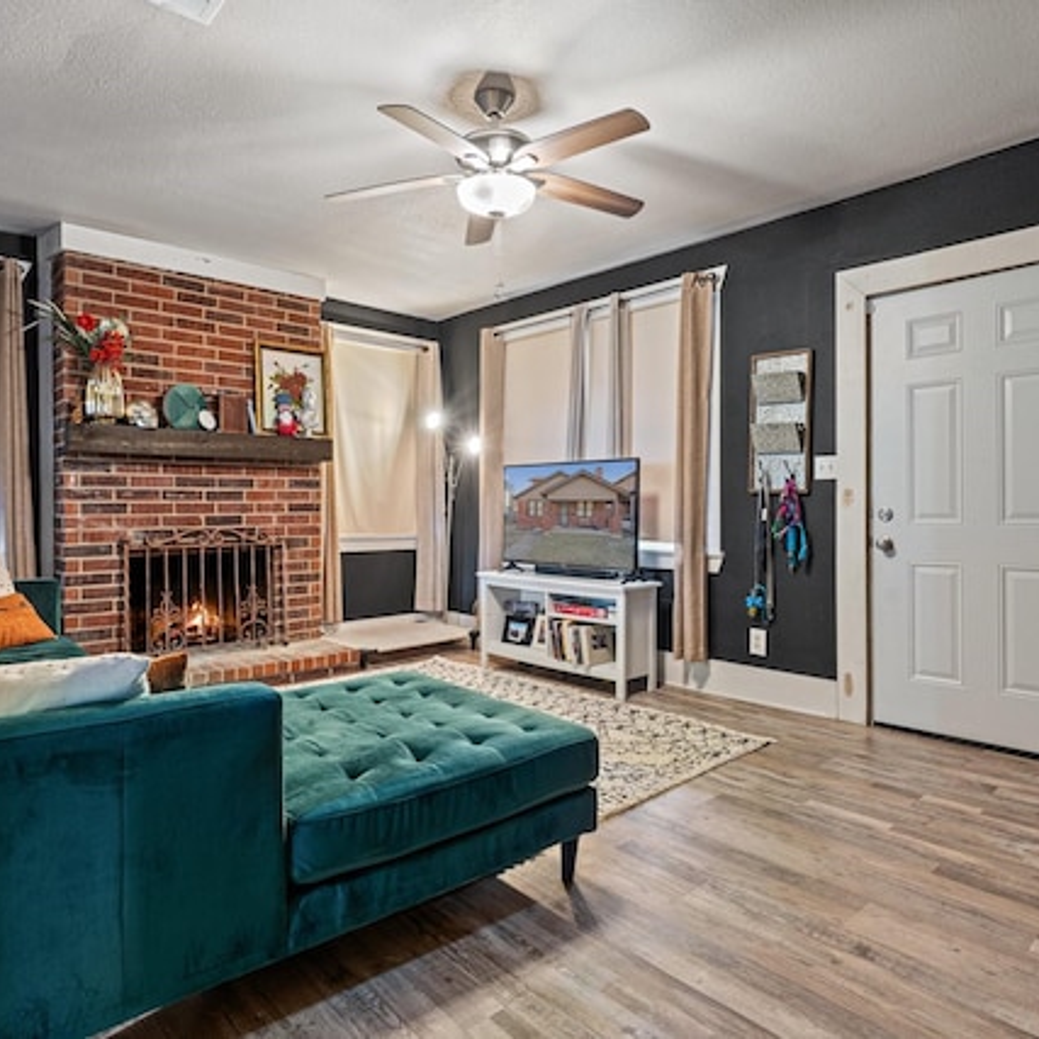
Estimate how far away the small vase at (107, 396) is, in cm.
387.1
